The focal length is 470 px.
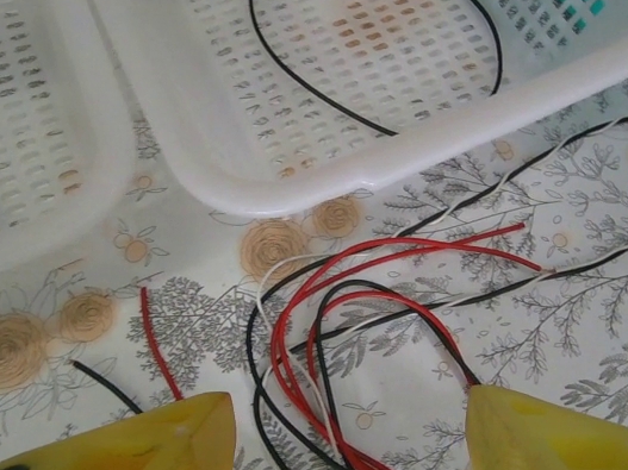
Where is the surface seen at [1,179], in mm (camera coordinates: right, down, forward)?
(-177, -32, 274)

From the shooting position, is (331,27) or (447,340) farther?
(331,27)

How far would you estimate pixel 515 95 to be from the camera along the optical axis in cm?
18.1

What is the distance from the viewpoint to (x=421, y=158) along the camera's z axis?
0.563 ft

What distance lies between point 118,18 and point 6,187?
14.0cm

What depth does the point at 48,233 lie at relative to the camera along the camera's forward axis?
15.9 cm

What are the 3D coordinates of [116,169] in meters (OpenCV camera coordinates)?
(-0.069, -0.023, 0.167)

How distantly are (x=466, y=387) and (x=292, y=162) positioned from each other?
0.534 ft

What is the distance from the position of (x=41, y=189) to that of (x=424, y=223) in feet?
0.728

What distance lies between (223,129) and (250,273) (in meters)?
0.091

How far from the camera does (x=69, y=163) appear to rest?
27.8 cm

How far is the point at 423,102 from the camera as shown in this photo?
0.974 feet

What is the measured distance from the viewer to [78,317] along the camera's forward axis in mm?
254

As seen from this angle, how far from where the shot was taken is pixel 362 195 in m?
0.281

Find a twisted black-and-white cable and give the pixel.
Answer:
[553,270]

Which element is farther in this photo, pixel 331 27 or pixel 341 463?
pixel 331 27

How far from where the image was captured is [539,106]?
0.590ft
